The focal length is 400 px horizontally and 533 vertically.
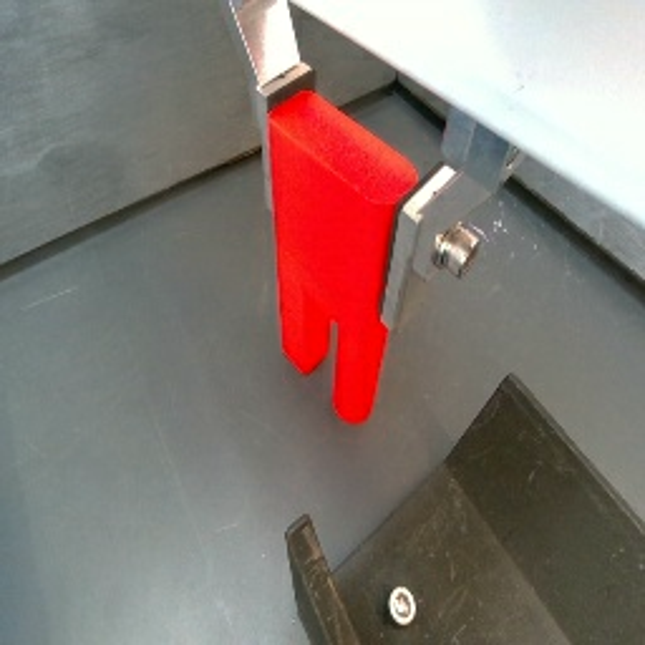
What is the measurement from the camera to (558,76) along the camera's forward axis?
6.3 cm

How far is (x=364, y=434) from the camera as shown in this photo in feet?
0.613

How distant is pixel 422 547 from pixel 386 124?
0.243 meters

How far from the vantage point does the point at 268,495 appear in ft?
0.570

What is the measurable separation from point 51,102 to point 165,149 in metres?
0.065

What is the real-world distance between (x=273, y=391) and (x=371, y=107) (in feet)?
0.702

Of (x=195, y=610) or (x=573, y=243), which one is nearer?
(x=195, y=610)

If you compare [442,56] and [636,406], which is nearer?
[442,56]

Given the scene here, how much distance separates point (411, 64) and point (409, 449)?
0.135m

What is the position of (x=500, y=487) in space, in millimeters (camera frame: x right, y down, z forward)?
(74, 49, 157)

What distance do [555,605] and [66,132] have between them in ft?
1.000

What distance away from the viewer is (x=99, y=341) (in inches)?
8.38

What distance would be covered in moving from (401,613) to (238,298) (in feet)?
0.475

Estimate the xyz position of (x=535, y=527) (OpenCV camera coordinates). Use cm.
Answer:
(8.4, 5.8, 14.9)

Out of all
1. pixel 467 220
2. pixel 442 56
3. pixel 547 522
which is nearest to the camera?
pixel 442 56

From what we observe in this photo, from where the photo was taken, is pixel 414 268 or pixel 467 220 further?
pixel 467 220

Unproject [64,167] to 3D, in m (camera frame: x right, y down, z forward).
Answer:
(-0.152, -0.072, 0.238)

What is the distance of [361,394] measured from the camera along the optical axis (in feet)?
0.561

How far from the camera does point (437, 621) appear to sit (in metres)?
0.144

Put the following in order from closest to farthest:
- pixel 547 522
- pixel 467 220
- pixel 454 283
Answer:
pixel 547 522 → pixel 454 283 → pixel 467 220

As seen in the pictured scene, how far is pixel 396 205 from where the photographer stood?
11.2cm

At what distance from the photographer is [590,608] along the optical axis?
0.137 m

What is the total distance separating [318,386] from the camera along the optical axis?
200mm
